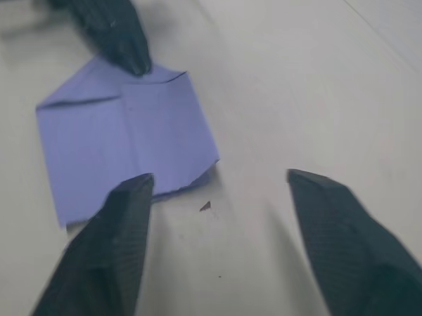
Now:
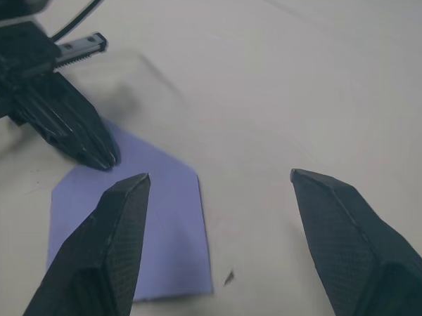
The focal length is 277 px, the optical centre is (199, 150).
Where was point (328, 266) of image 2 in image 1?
on the gripper
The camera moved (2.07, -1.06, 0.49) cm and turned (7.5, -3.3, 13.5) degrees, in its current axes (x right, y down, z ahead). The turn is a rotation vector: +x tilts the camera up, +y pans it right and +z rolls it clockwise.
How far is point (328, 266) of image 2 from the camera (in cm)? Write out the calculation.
Match in image 1: it moves with the camera, so can't triangulate
Estimated depth ≈ 7.5 cm
